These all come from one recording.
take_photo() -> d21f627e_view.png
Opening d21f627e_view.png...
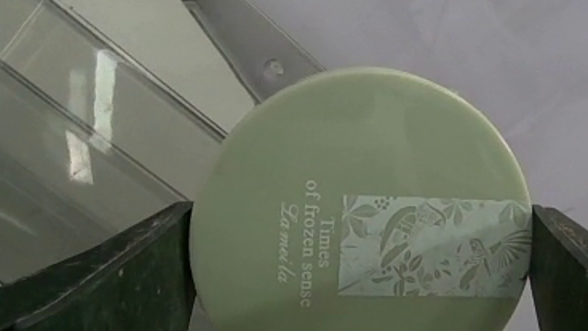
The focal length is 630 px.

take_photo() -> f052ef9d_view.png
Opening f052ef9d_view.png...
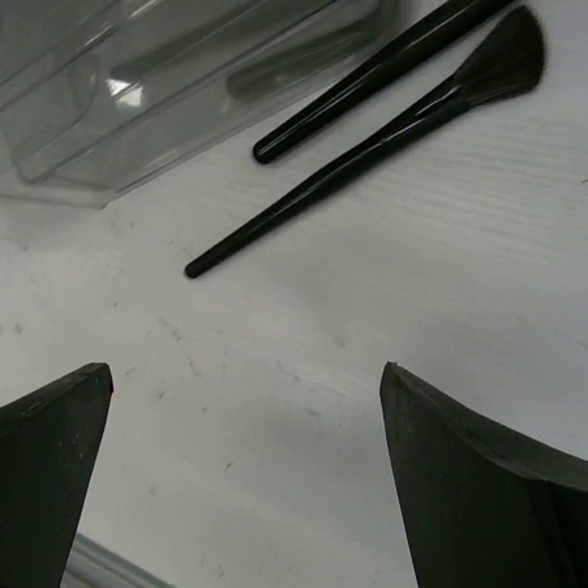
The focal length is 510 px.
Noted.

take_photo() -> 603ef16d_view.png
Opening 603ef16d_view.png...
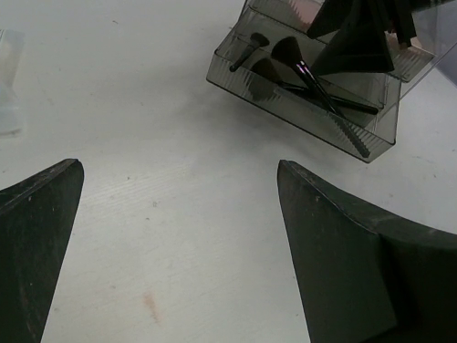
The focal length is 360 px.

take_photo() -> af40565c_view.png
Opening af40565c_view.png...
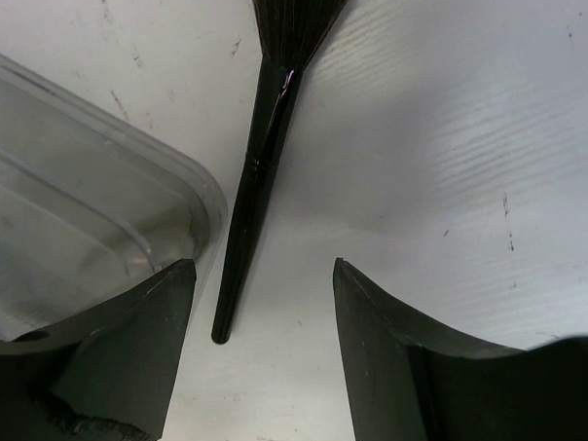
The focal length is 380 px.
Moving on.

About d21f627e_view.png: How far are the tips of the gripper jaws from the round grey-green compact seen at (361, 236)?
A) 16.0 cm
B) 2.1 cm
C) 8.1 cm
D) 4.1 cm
B
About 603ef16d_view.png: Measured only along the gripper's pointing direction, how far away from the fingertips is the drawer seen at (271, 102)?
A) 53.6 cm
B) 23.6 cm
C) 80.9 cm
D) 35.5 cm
B
